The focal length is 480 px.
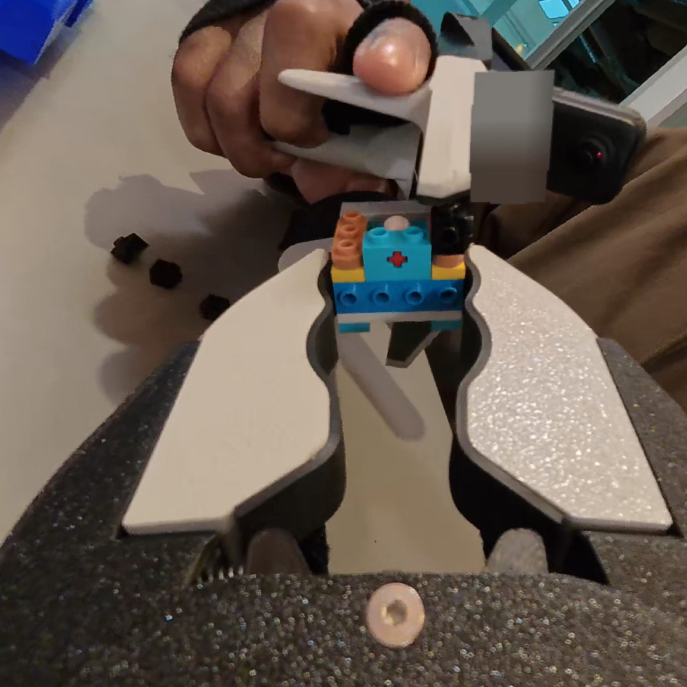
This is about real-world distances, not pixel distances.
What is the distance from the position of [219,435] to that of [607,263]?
32.4 cm

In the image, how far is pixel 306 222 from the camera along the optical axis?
20.4 centimetres

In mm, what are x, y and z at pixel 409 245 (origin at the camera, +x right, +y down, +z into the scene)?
(16, -24, 108)

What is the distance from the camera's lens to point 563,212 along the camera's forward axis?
36.9cm

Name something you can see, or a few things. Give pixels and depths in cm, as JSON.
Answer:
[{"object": "brown sleeve", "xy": [662, 243], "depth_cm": 30.0}, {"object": "small lego assembly", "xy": [396, 295], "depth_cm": 11.7}]

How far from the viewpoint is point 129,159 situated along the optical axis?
10.06 inches

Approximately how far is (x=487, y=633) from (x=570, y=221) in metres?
0.356

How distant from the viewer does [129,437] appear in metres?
0.080

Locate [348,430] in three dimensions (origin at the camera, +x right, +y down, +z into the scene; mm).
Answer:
(5, 41, 248)

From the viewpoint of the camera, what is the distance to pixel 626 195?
32.4 cm

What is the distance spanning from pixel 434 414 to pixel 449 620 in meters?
0.274

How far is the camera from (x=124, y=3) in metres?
0.367

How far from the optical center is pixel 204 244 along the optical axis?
10.11 inches

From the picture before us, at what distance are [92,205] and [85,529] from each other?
18.7 cm

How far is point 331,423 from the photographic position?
7.9 centimetres
